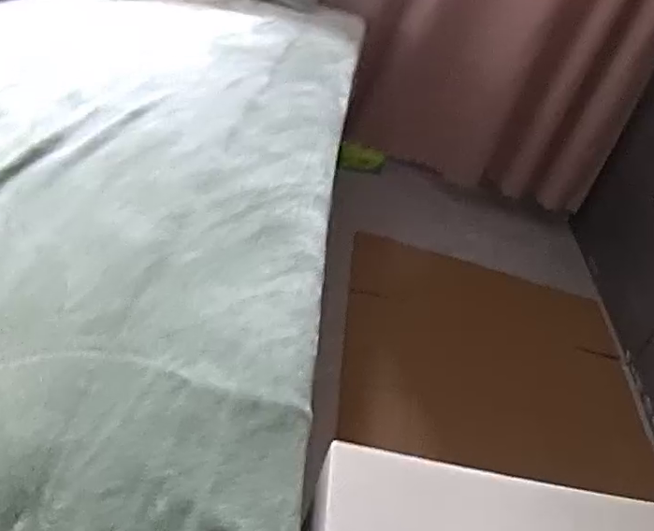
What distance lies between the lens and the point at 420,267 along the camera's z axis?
53.30 inches

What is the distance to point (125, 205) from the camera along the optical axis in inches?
19.65

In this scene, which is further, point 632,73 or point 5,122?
point 632,73

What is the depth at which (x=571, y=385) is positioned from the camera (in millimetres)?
1140

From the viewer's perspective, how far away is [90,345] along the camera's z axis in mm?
356

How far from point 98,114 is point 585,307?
1251 mm

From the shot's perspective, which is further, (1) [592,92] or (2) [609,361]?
(1) [592,92]

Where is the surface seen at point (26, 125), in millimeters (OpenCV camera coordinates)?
(-352, -187, 604)

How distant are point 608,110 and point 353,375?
1.111 meters

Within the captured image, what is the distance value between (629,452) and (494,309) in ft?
1.467

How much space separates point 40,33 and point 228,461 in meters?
0.972

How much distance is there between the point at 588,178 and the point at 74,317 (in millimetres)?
1625

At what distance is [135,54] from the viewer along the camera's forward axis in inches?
33.71

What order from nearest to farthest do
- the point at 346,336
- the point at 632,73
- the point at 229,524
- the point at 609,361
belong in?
the point at 229,524 < the point at 346,336 < the point at 609,361 < the point at 632,73

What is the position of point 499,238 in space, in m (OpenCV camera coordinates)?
(0.477, -0.087, 1.585)

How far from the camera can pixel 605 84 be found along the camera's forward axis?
1463 millimetres

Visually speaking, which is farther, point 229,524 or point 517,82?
point 517,82

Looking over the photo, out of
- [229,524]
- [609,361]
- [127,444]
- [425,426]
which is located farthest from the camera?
[609,361]

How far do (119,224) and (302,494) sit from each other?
11.29 inches

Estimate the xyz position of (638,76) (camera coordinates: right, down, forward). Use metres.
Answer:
(0.843, -0.610, 1.445)

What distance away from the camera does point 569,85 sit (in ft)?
4.804

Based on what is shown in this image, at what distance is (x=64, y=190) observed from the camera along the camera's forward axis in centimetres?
50.3

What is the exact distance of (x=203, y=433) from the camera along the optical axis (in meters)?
0.320
